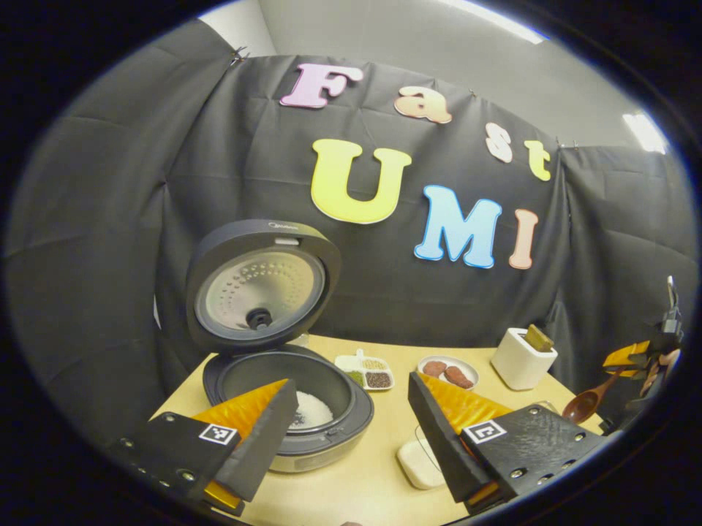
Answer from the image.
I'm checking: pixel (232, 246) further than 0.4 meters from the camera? No.
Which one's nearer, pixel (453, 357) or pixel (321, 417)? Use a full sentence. For pixel (453, 357) versus pixel (321, 417), closer to the camera is pixel (321, 417).
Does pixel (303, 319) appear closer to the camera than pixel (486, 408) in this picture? No.
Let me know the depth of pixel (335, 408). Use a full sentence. The range from the camera to pixel (335, 408) is 0.350 meters.
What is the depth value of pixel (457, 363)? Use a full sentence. The range from the camera to pixel (457, 363) is 0.714 meters.
